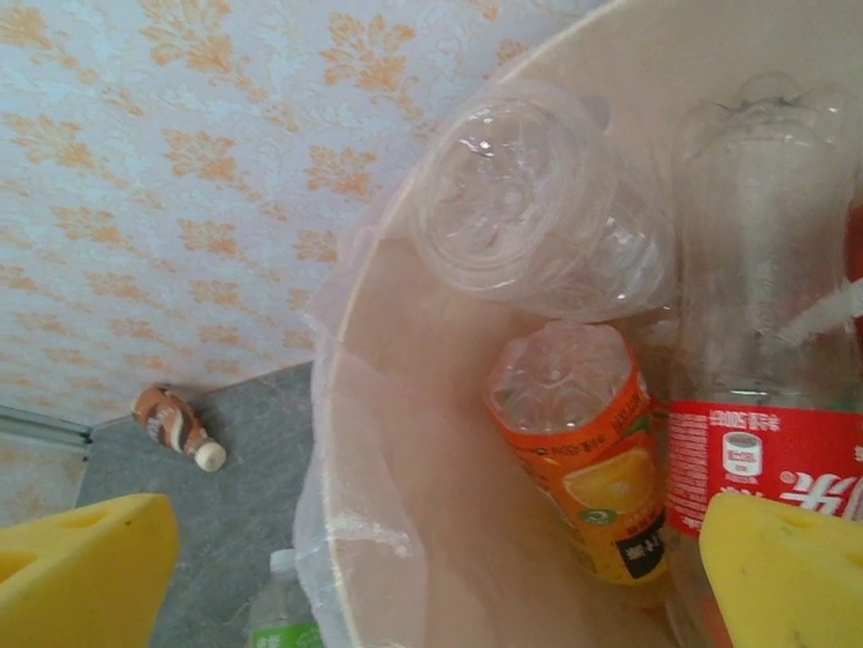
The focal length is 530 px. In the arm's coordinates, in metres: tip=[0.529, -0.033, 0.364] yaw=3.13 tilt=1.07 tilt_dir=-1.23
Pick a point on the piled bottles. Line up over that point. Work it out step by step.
Piled bottles: at (580, 446)
Going straight down, the gripper lands at: (637, 568)
Error right in the picture: about -0.002 m
Error up in the picture: about 0.037 m
Picture right, in the arm's axes = (cos(yaw), sin(yaw)) = (cos(3.13), sin(3.13)) = (-1.000, 0.012)
Picture up, in the arm's axes = (-sin(yaw), cos(yaw)) = (-0.012, -1.000)
Move = error right * picture right + error up * picture up = -0.002 * (-1.000, 0.012) + 0.037 * (-0.012, -1.000) = (0.002, -0.037) m
Goal = tip + move = (0.529, -0.033) + (0.002, -0.037) = (0.531, -0.070) m
Distance to move = sqrt(0.002^2 + (-0.037)^2) = 0.037 m
Lined up before the move (within 0.02 m)? 0.037 >= 0.02, so no
